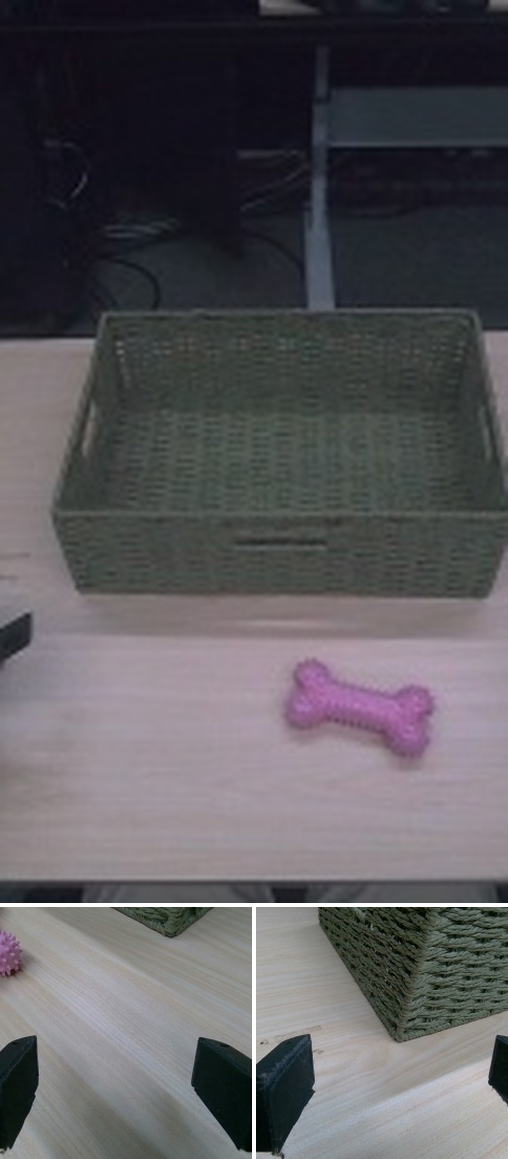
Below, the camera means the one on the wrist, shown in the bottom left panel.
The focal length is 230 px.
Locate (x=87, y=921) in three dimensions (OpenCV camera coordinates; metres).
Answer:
(-0.035, -0.101, 0.203)

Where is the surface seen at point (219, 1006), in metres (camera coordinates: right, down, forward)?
(0.061, -0.018, 0.159)

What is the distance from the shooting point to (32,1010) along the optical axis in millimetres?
156

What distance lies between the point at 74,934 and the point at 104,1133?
16.1 cm

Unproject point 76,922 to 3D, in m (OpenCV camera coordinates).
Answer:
(-0.044, -0.101, 0.203)

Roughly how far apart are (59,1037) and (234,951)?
0.474ft

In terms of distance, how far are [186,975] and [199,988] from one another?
0.045 feet

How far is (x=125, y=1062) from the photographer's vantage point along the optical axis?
139 mm

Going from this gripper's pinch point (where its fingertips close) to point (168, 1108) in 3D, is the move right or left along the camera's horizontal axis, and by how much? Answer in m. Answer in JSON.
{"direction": "right", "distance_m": 0.030}

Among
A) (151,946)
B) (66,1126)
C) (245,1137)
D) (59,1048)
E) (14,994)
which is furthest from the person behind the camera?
(151,946)

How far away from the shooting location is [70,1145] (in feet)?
0.379

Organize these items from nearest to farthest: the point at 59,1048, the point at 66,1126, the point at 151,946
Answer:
the point at 66,1126, the point at 59,1048, the point at 151,946

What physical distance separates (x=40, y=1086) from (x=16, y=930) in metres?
0.153

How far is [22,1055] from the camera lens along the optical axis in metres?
0.074

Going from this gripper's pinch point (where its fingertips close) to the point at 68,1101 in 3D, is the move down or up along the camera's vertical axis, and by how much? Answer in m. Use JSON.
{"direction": "down", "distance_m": 0.033}

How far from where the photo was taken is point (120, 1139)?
0.388ft

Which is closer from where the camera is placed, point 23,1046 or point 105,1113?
point 23,1046

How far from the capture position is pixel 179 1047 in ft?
0.474

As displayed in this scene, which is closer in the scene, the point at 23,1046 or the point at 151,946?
the point at 23,1046

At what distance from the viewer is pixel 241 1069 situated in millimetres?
75

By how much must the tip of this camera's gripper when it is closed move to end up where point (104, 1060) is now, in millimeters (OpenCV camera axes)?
(-6, 10, 26)

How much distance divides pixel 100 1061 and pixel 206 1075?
0.215 ft

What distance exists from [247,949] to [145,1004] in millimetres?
91

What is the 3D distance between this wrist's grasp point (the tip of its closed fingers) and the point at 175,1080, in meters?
0.046

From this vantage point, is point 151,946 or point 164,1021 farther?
point 151,946

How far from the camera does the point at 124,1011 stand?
0.156 metres

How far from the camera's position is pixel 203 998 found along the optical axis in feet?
0.531
